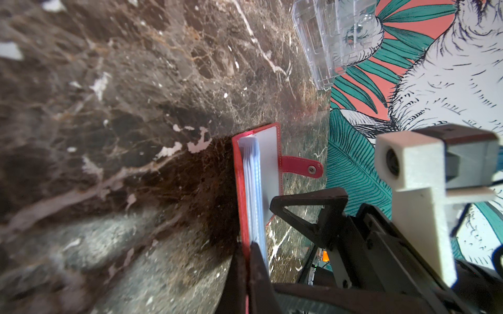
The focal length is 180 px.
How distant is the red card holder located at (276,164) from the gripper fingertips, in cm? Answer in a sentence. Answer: Distance from the claw tips to the red card holder located at (276,164) is estimated at 12.2 cm.
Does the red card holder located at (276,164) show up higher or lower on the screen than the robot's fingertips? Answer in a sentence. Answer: The red card holder located at (276,164) is higher in the image.
